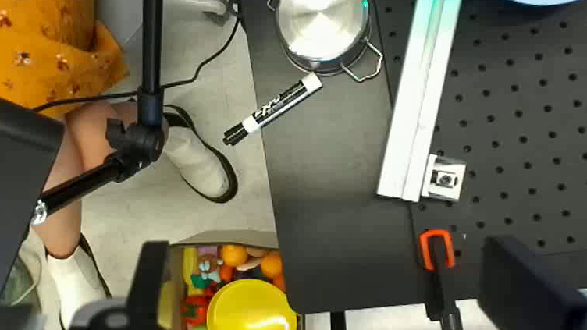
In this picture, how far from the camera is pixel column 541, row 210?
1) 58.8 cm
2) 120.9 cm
1) 58.8 cm
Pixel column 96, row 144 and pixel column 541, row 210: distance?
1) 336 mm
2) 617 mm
2) 617 mm
